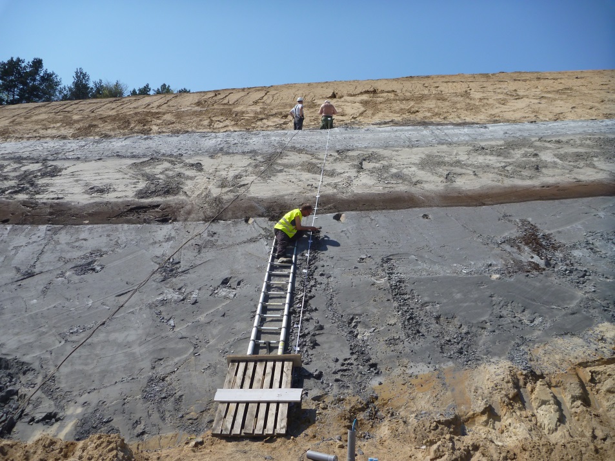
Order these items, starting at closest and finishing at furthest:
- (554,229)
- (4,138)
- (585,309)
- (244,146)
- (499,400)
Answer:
(499,400) → (585,309) → (554,229) → (244,146) → (4,138)

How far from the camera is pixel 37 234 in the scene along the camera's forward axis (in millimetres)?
10453

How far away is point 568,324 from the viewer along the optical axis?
7.40 meters

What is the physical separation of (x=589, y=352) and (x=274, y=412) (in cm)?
489

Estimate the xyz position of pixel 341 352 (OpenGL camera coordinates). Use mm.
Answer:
(540, -1964, -7164)

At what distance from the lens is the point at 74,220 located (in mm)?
10805

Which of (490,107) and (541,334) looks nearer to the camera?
(541,334)

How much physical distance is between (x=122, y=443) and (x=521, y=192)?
9.96 m

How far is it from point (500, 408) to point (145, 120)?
1540cm

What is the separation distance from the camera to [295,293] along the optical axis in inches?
328

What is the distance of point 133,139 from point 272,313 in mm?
9677

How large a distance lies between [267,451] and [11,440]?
3.76 m

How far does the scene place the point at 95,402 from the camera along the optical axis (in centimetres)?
677

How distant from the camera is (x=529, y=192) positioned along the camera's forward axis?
35.9 feet

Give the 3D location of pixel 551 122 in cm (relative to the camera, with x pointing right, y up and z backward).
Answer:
(805, 358, -1467)

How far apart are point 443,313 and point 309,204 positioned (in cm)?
439

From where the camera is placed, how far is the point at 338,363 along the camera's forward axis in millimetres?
6977

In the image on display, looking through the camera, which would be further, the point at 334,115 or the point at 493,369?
the point at 334,115

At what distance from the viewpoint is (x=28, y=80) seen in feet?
94.0

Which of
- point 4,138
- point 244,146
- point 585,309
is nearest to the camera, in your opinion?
point 585,309

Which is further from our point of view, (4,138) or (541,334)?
(4,138)

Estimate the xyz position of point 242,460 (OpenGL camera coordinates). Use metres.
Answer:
(-0.81, -2.85, -5.52)

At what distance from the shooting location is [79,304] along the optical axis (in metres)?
8.48
